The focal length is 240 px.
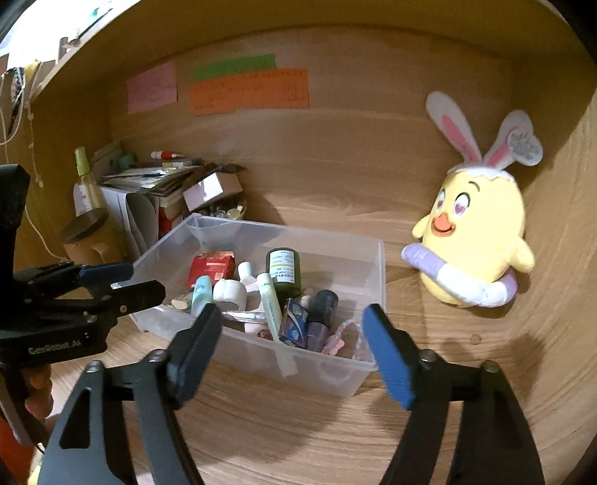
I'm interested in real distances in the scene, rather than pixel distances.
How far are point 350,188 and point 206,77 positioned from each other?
0.306m

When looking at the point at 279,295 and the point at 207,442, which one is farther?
the point at 279,295

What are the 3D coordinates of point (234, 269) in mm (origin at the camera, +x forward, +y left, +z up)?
(312, 86, -37)

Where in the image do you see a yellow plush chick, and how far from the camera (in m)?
(477, 230), 0.197 m

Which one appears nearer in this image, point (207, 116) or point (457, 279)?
point (457, 279)

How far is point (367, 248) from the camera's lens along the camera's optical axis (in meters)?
0.272

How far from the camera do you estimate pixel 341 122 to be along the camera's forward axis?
0.309 m

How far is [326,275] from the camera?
0.308 m

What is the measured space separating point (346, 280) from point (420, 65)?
1.061 ft

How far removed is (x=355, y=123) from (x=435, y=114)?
0.119 m

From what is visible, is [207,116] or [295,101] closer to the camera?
[295,101]

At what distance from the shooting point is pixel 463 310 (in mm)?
254

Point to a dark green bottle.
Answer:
[284, 269]

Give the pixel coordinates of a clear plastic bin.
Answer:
[256, 226]

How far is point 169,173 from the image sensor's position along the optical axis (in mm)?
303

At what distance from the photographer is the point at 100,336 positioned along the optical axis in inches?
3.27

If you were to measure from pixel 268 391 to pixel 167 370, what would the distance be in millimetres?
155

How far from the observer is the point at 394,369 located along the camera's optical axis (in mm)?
70

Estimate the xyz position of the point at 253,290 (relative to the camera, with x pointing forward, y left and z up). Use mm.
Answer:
(276, 54, -57)

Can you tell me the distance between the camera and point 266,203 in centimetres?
40.8
